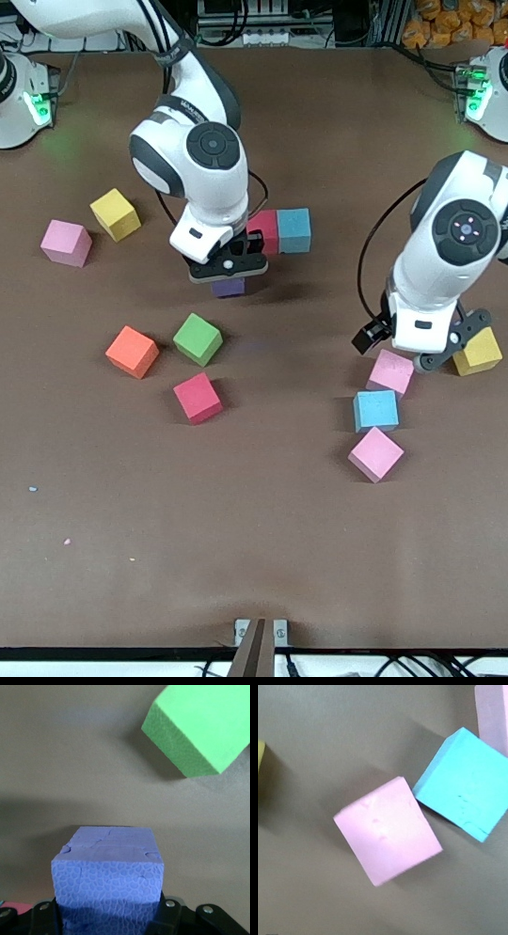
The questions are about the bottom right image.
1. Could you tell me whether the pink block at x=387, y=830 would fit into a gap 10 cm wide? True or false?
true
